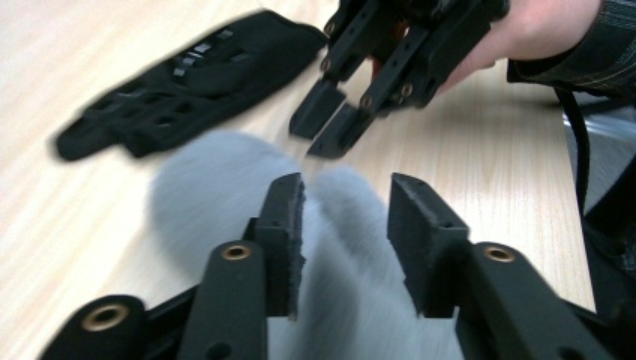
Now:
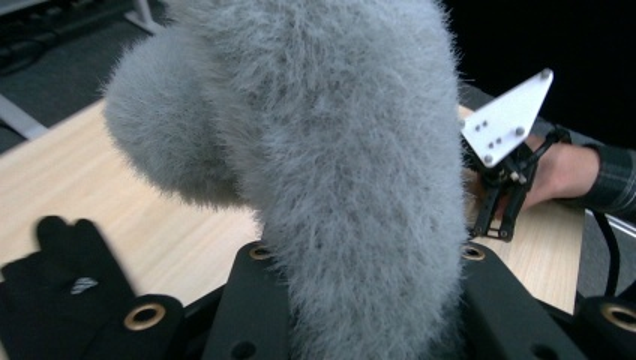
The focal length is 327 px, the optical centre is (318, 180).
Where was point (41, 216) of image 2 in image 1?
out of view
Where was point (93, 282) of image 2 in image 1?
out of view
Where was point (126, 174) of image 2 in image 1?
out of view
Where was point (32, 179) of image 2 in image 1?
out of view
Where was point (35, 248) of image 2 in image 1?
out of view
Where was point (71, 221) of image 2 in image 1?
out of view
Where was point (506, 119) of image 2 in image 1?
out of view
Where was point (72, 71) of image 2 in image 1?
out of view
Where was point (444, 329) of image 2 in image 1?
moved
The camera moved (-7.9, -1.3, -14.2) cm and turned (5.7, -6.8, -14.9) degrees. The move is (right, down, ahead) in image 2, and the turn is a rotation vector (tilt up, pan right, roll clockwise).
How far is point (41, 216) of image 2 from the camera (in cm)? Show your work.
Match in image 1: out of view, so can't triangulate
Estimated depth ~ 32.3 cm
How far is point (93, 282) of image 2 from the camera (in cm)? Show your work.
Match in image 1: out of view, so can't triangulate
Estimated depth ~ 27.4 cm
